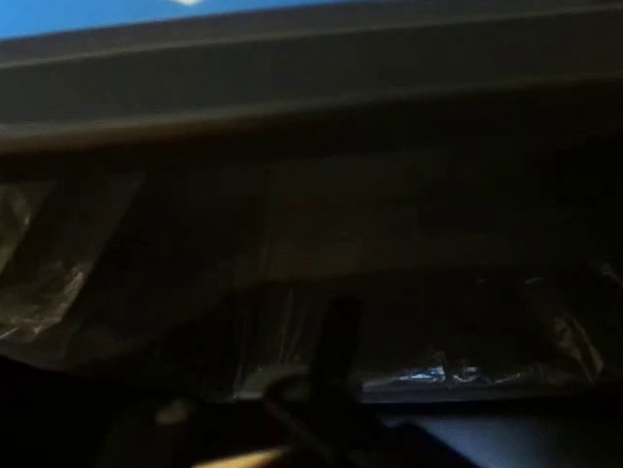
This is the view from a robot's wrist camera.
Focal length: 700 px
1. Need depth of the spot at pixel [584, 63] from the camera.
Around 123 mm.
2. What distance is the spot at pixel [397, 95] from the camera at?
Around 131 mm.
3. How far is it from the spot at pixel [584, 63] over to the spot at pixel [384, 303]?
Around 406 mm.
